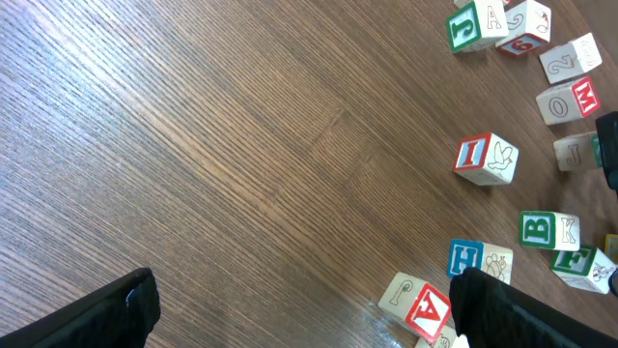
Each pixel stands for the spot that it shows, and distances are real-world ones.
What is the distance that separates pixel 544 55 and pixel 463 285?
0.992 ft

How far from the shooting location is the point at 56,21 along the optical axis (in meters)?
0.166

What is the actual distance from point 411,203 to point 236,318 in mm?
146

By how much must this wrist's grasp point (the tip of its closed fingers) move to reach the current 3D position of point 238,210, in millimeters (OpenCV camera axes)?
(-43, -12, 97)

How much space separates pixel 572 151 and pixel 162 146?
0.343 meters

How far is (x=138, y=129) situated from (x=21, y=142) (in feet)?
0.176

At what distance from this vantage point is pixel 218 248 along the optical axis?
18.6 cm

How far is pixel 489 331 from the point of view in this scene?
0.081m

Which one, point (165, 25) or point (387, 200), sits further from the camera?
point (387, 200)

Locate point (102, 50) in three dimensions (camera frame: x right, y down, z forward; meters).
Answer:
(-0.115, -0.069, 0.173)

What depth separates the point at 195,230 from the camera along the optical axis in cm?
18.3

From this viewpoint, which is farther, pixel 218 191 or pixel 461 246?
pixel 461 246

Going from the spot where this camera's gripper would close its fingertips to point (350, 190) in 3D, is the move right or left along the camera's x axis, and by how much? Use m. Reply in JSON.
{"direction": "right", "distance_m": 0.029}

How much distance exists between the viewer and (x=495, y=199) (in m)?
0.267

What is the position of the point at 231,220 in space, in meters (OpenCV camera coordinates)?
(-0.047, 0.028, 0.190)

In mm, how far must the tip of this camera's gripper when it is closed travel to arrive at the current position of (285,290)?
111

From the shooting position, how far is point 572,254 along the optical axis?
0.276 m

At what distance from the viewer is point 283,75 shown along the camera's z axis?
0.209 meters

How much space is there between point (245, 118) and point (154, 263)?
3.92 inches

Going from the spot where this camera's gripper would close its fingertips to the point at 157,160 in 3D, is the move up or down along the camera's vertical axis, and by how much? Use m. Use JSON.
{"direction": "up", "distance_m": 0.042}

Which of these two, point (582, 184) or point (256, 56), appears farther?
point (582, 184)

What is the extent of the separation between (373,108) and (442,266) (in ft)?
0.435

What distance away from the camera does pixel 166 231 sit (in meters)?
0.177

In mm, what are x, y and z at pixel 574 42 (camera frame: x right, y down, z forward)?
(232, -117, 272)

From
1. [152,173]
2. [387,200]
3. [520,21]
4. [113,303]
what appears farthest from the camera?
[520,21]

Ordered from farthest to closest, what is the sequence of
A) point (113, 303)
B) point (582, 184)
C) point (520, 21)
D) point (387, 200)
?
1. point (582, 184)
2. point (520, 21)
3. point (387, 200)
4. point (113, 303)

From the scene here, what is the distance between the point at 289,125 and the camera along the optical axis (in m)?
0.207
